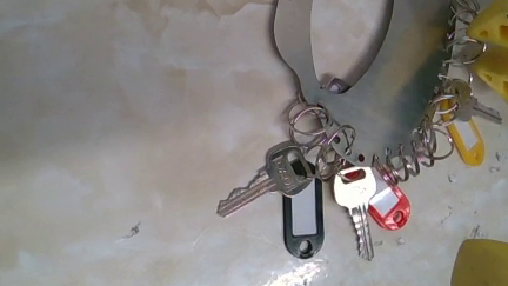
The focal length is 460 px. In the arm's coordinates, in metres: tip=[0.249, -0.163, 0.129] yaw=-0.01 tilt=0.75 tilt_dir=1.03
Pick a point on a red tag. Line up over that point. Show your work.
Red tag: pixel (388, 206)
Where the gripper would land: (106, 211)
Offset right in the image: about 0.154 m
Offset up in the image: about -0.001 m
Image right, in the arm's axes = (cos(yaw), sin(yaw)) = (cos(-0.01), sin(-0.01)) = (1.000, -0.010)
Image up, in the arm's axes = (-sin(yaw), cos(yaw)) = (0.010, 1.000)
Move = offset right * image right + offset up * image up = 0.154 * (1.000, -0.010) + (-0.001) * (0.010, 1.000) = (0.154, -0.003) m
New position = tip + move = (0.249, -0.163) + (0.154, -0.003) = (0.403, -0.166) m
Distance to move = sqrt(0.154^2 + (-0.003)^2) = 0.154 m
Lined up before the move (within 0.02 m)? 0.154 >= 0.02, so no
